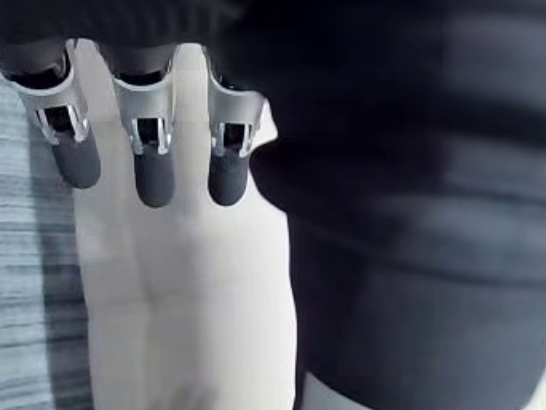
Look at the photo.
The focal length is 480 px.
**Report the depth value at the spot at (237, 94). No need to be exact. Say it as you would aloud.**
Thirteen centimetres

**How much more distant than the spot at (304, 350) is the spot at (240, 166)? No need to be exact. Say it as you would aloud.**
Nine centimetres

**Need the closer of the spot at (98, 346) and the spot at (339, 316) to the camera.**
The spot at (339, 316)

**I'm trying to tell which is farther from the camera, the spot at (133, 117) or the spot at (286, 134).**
The spot at (133, 117)

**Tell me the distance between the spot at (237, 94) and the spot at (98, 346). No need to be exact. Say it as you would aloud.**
Fifty-two centimetres

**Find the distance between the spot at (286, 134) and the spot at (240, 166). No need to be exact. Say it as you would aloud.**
Ten centimetres

